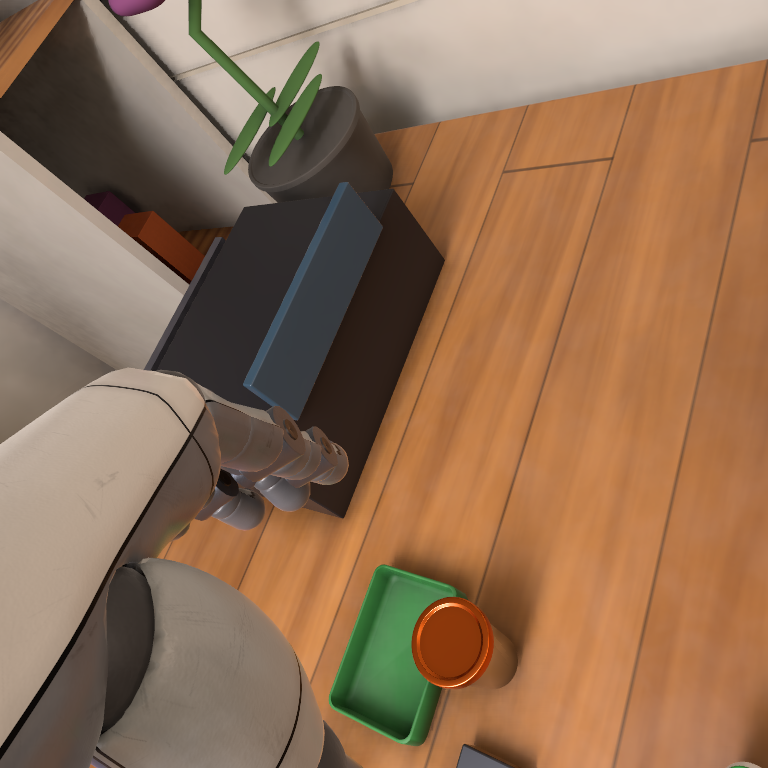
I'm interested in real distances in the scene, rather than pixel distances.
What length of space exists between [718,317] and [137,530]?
1.994ft

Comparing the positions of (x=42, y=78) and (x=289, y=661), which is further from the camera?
(x=42, y=78)

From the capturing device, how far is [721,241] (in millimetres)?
632

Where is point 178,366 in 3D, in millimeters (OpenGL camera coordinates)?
(-240, 20, -772)

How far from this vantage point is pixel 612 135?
774 mm

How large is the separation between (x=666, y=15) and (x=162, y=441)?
89.0cm

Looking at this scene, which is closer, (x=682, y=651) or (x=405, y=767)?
(x=682, y=651)

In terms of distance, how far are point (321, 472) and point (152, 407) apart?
0.296 feet

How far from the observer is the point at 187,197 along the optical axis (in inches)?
59.60

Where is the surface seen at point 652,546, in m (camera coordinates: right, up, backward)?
(0.216, -0.131, -0.531)

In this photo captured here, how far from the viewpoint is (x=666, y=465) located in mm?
557

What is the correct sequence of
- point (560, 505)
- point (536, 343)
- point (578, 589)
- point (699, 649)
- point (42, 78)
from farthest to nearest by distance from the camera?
point (42, 78)
point (536, 343)
point (560, 505)
point (578, 589)
point (699, 649)

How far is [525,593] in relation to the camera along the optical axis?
0.566m

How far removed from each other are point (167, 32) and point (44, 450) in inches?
48.11

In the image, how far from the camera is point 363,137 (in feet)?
2.912

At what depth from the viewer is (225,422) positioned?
0.150m

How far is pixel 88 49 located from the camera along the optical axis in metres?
1.163

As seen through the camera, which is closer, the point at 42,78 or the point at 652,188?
the point at 652,188

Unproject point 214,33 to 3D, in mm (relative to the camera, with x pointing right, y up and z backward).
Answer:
(-277, 572, -1078)

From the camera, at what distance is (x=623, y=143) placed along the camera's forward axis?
0.759m

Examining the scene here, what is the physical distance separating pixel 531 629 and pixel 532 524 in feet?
0.295

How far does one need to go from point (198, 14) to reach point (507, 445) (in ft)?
2.010

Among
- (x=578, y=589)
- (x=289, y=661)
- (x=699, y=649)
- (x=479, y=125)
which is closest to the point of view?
(x=289, y=661)
